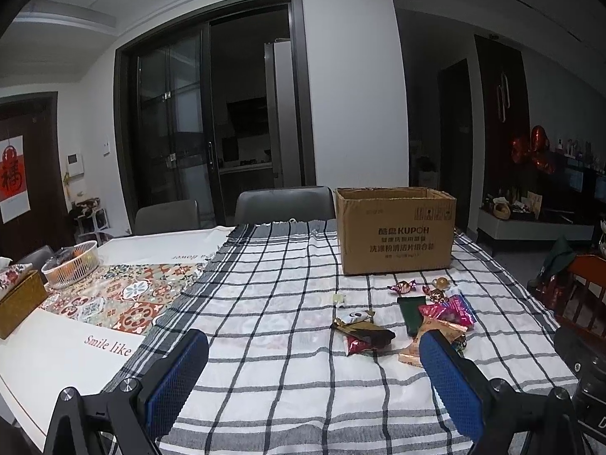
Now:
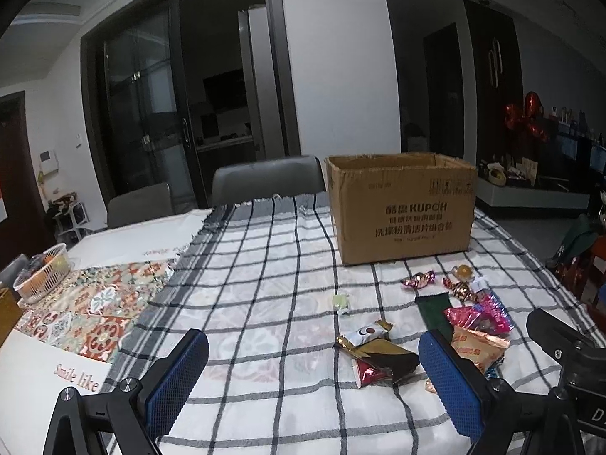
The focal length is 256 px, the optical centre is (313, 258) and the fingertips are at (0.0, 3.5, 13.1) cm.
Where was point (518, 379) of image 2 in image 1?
[477, 360]
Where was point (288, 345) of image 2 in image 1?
[296, 326]
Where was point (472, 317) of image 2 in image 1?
[439, 311]
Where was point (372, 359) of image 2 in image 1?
[357, 332]
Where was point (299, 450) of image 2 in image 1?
[298, 394]
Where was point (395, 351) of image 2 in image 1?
[375, 328]
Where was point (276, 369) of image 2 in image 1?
[285, 341]
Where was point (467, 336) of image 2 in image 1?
[432, 322]
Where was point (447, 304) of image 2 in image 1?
[422, 304]
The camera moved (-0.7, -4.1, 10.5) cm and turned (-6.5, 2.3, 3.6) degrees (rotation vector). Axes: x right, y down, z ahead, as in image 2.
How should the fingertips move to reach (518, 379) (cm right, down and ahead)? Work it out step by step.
Match in image 1: (477, 360)
Lens distortion: too large to triangulate
Depth ≈ 19.0 cm
Right of the camera ≈ 22.5 cm
Down from the camera ≈ 13.3 cm
Offset = (right, down, depth) − fingertips = (22.5, 13.3, 19.0) − (0.0, 3.5, 13.1) = (22.5, 9.8, 5.9) cm
Is that point where the fingertips would close? no
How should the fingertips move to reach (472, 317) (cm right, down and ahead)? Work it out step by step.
Match in image 1: (439, 311)
Lens distortion: too large to triangulate
Depth ≈ 25.0 cm
Right of the camera ≈ 18.4 cm
Down from the camera ≈ 6.8 cm
Offset = (right, down, depth) − fingertips = (18.4, 6.8, 25.0) − (0.0, 3.5, 13.1) = (18.4, 3.3, 11.9) cm
Is that point where the fingertips would close? no
